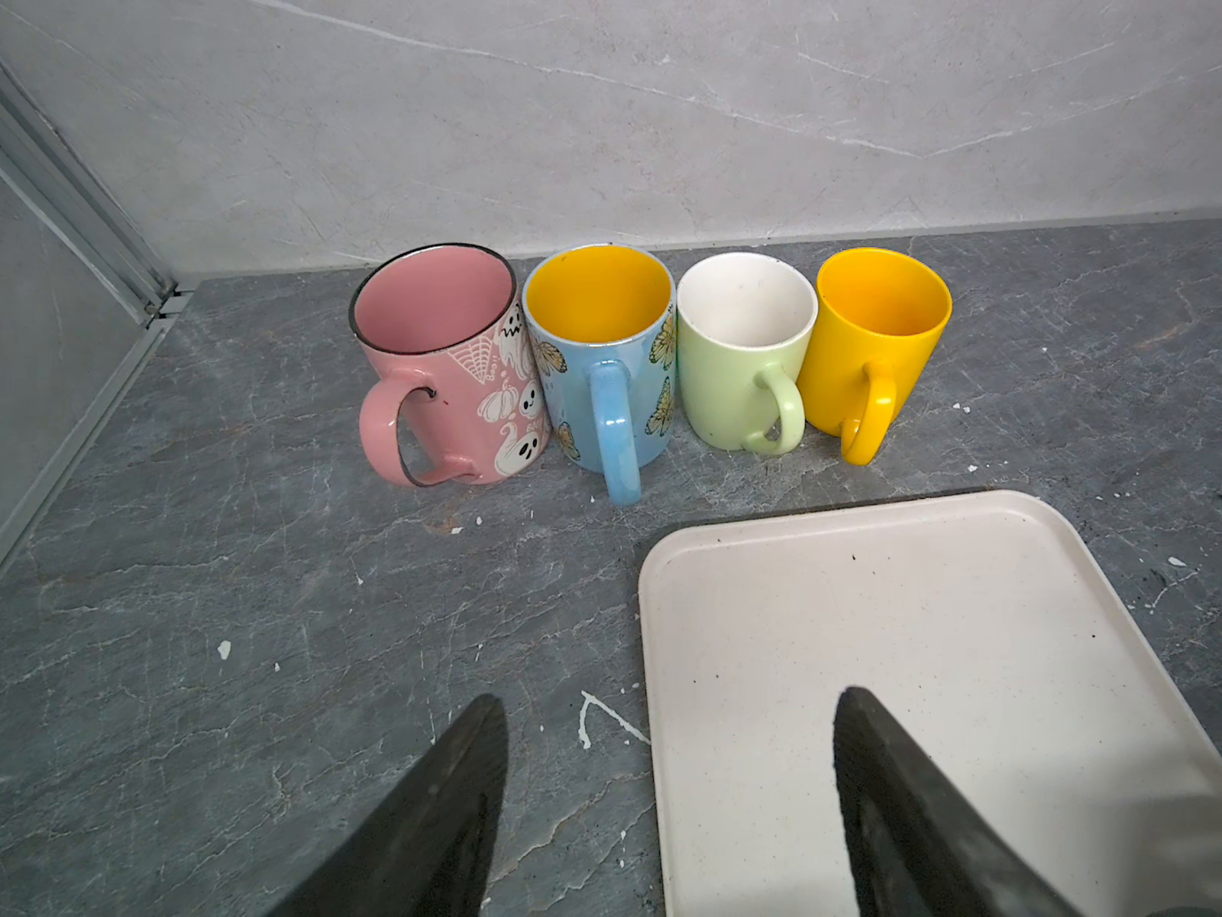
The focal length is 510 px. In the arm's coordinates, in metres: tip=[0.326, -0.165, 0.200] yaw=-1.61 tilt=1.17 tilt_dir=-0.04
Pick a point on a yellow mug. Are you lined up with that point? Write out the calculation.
Yellow mug: pixel (883, 297)
Going straight down, the gripper lands at: (665, 834)
Error right in the picture ≈ 0.149 m
Error up in the picture ≈ 0.269 m
Picture right, in the arm's axes = (cos(yaw), sin(yaw)) = (cos(-1.61), sin(-1.61)) = (-0.039, -0.999)
Picture up, in the arm's axes = (-sin(yaw), cos(yaw)) = (0.999, -0.039)
Move = error right × picture right + error up × picture up = 0.149 × (-0.039, -0.999) + 0.269 × (0.999, -0.039) = (0.263, -0.159) m
Goal = tip + move = (0.326, -0.165) + (0.263, -0.159) = (0.589, -0.324) m
Distance to move = √(0.263² + (-0.159)²) = 0.307 m
Lined up (within 0.02 m)? 0.307 ≥ 0.02, so no
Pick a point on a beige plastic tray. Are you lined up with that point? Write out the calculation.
Beige plastic tray: pixel (949, 603)
Going straight down, the gripper lands at: (665, 834)
Error right in the picture ≈ 0.166 m
Error up in the picture ≈ 0.101 m
Picture right, in the arm's axes = (cos(yaw), sin(yaw)) = (cos(-1.61), sin(-1.61)) = (-0.039, -0.999)
Picture up, in the arm's axes = (-sin(yaw), cos(yaw)) = (0.999, -0.039)
Move = error right × picture right + error up × picture up = 0.166 × (-0.039, -0.999) + 0.101 × (0.999, -0.039) = (0.094, -0.170) m
Goal = tip + move = (0.326, -0.165) + (0.094, -0.170) = (0.420, -0.335) m
Distance to move = √(0.094² + (-0.170)²) = 0.194 m
Lined up (within 0.02 m)? 0.194 ≥ 0.02, so no
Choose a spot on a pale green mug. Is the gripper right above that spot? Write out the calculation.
Pale green mug: pixel (745, 300)
Going straight down, the gripper lands at: (665, 834)
Error right in the picture ≈ 0.053 m
Error up in the picture ≈ 0.257 m
Picture right, in the arm's axes = (cos(yaw), sin(yaw)) = (cos(-1.61), sin(-1.61)) = (-0.039, -0.999)
Picture up, in the arm's axes = (-sin(yaw), cos(yaw)) = (0.999, -0.039)
Move = error right × picture right + error up × picture up = 0.053 × (-0.039, -0.999) + 0.257 × (0.999, -0.039) = (0.255, -0.063) m
Goal = tip + move = (0.326, -0.165) + (0.255, -0.063) = (0.581, -0.228) m
Distance to move = √(0.255² + (-0.063)²) = 0.263 m
Lined up (within 0.02 m)? 0.263 ≥ 0.02, so no
